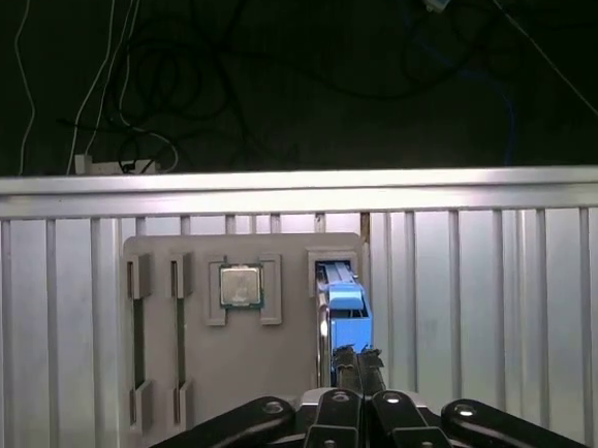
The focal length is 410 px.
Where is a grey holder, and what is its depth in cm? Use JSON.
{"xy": [288, 355], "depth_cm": 35.3}
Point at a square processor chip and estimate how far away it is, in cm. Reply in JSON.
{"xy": [241, 288], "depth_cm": 34.1}
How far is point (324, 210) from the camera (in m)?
0.36
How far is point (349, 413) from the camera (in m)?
0.10
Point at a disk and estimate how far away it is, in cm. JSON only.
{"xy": [345, 298], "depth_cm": 20.1}
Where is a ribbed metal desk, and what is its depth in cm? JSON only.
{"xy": [505, 294], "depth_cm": 36.5}
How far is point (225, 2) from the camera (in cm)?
118.5
